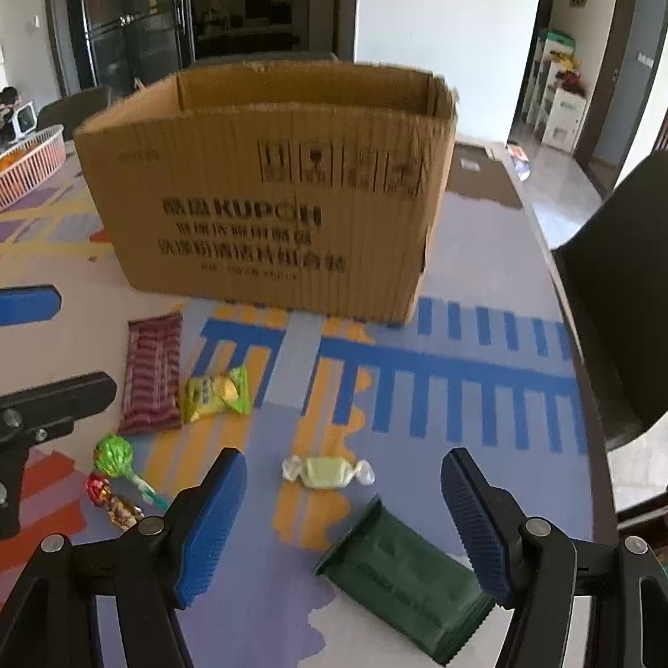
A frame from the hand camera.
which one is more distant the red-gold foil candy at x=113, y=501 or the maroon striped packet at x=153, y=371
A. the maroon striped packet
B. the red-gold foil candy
A
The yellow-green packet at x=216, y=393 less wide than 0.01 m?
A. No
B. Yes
A
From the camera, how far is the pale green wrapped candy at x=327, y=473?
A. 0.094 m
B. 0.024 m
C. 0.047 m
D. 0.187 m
D
